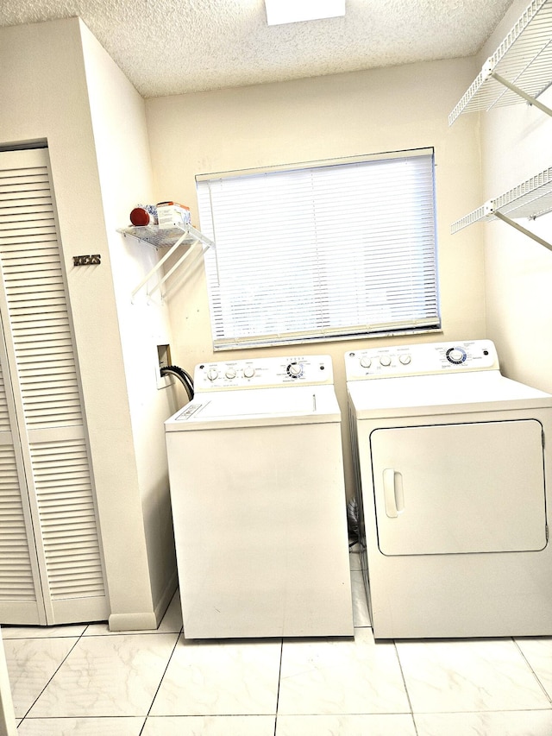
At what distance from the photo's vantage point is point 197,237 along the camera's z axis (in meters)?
2.26

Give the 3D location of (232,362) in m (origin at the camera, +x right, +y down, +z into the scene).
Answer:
(-0.23, -0.03, 2.46)

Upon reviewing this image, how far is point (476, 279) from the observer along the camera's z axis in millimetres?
2529

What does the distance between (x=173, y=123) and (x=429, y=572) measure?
2.49m

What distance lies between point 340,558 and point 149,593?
86 centimetres

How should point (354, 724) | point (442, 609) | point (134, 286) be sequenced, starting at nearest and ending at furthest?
point (354, 724) < point (442, 609) < point (134, 286)

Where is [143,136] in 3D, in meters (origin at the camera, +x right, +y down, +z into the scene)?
(-0.70, -1.22, 2.49)

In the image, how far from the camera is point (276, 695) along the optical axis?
5.36ft

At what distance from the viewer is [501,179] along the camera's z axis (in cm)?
221

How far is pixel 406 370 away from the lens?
2.33m

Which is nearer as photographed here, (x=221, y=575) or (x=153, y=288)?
(x=221, y=575)

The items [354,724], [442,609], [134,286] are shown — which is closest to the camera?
[354,724]

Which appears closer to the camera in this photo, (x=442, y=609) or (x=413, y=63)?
(x=442, y=609)

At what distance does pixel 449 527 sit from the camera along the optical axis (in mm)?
1746

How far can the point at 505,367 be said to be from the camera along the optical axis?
2.34 metres

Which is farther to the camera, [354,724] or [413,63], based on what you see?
[413,63]

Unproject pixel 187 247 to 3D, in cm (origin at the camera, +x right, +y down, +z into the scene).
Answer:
(-49, -67, 260)

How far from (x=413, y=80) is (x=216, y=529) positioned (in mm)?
2384

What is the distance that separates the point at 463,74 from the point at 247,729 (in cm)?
299

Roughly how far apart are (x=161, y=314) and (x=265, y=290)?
23.1 inches

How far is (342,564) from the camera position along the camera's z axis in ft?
6.02

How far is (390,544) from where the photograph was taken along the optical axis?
5.85ft

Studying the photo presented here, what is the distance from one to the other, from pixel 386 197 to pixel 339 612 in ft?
6.67
